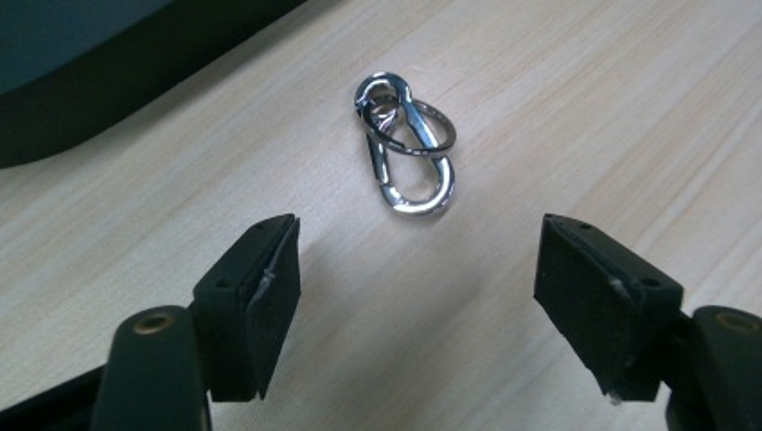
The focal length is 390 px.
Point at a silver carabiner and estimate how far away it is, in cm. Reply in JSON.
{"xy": [385, 96], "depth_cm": 13.0}
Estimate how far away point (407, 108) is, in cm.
12.7
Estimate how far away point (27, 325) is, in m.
0.111
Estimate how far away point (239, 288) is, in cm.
6.6
